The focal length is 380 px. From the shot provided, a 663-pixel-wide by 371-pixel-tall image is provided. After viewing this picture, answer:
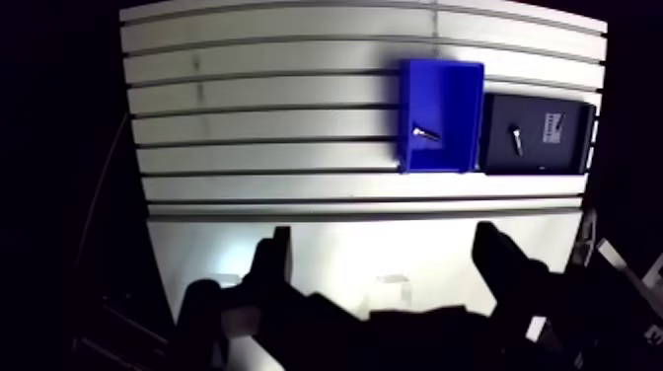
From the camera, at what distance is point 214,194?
595mm

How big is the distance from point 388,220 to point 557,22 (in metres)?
0.435

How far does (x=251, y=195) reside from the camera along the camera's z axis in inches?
23.41

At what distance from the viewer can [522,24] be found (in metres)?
0.477

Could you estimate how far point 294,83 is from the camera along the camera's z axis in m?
0.526

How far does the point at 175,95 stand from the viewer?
533mm

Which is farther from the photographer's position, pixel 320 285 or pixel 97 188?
pixel 97 188

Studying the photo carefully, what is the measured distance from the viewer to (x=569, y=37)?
47.8cm

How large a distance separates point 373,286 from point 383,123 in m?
0.286

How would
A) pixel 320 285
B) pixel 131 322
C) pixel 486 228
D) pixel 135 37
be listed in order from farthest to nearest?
pixel 131 322
pixel 320 285
pixel 135 37
pixel 486 228

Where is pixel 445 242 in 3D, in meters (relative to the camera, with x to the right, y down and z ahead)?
(0.217, 0.089, 0.611)

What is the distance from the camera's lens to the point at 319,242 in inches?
24.12

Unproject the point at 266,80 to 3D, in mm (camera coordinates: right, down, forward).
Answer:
(-72, -156, 525)

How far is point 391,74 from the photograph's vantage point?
525 mm

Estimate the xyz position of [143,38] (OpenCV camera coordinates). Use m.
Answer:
(-0.263, -0.228, 0.497)

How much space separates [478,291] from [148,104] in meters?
0.666

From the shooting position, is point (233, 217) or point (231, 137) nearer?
point (231, 137)

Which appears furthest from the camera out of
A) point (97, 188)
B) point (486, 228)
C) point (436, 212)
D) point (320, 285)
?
point (97, 188)

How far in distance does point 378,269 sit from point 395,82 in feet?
1.024

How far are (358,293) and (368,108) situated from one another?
323 mm

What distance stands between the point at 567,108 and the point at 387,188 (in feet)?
1.122

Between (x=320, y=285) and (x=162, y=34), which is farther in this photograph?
(x=320, y=285)

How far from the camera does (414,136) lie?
0.550 metres
